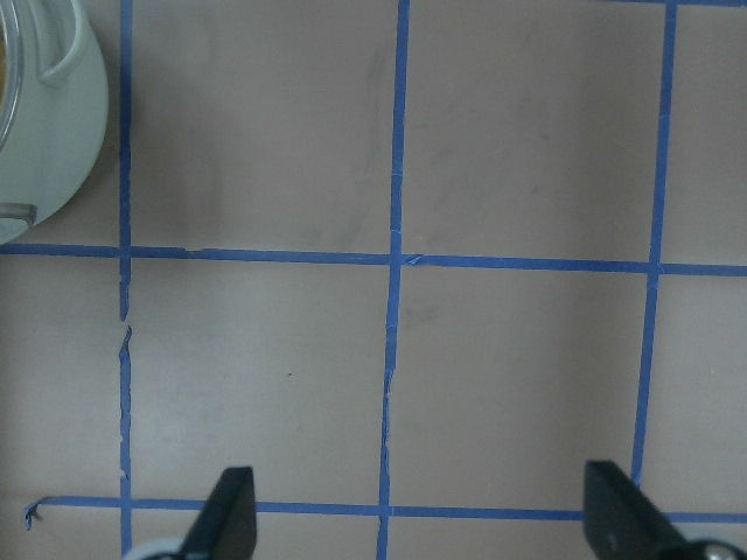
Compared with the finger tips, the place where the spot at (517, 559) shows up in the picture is lower.
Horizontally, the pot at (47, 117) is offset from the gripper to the left.
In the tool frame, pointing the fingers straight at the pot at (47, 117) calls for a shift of 9 inches left and 6 inches up.
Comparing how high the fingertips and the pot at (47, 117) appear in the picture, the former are lower.
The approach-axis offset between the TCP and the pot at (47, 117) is 9 inches.
